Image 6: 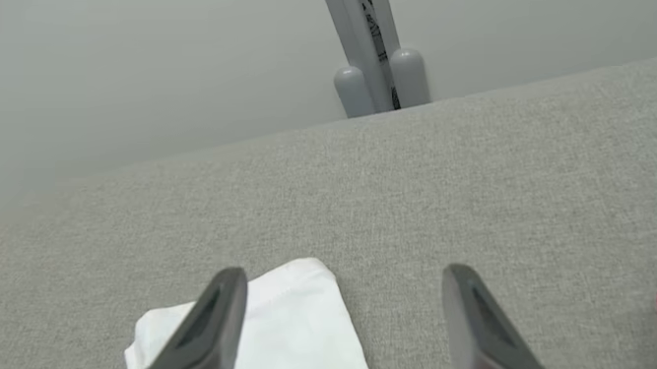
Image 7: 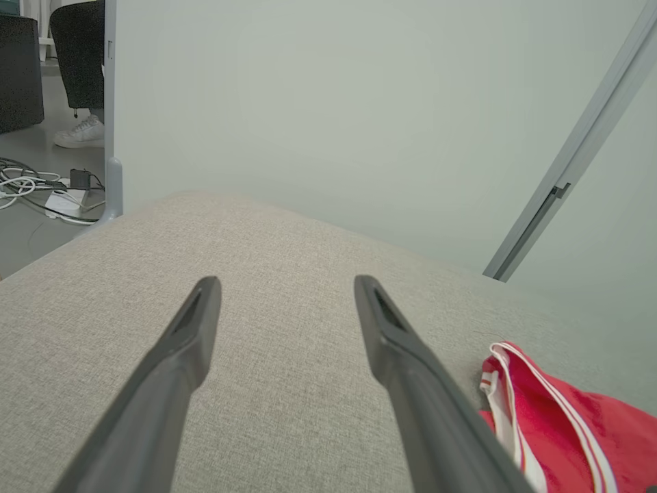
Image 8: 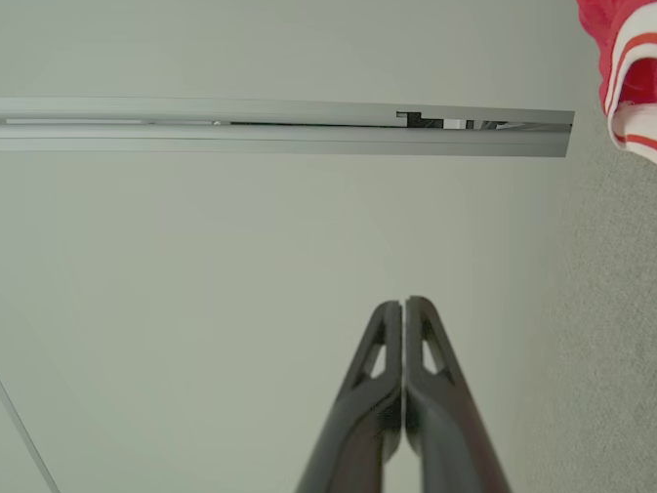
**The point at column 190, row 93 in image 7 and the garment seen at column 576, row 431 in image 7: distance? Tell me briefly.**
Somewhere around 33.2 inches.

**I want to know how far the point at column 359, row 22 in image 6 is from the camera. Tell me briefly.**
Looks like 22.6 inches.

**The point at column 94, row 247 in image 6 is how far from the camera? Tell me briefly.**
Around 13.0 inches.

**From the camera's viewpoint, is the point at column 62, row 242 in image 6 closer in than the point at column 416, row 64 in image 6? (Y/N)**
Y

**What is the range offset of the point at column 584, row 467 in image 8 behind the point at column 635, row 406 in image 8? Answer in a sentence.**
The gap is 2.2 inches.

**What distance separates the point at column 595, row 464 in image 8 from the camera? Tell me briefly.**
10.3 inches.

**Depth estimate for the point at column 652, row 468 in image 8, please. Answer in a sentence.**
Its depth is about 7.9 inches.

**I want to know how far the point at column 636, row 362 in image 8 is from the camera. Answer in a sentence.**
The camera is 8.8 inches from the point at column 636, row 362 in image 8.

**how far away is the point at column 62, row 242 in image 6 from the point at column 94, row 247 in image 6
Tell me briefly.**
~1.6 inches

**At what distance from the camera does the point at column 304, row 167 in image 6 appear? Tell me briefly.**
About 12.7 inches.

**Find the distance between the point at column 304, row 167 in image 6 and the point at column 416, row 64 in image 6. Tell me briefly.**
About 12.9 inches, straight-line.

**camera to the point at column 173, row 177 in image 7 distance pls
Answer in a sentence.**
It's roughly 32.6 inches from the lens.

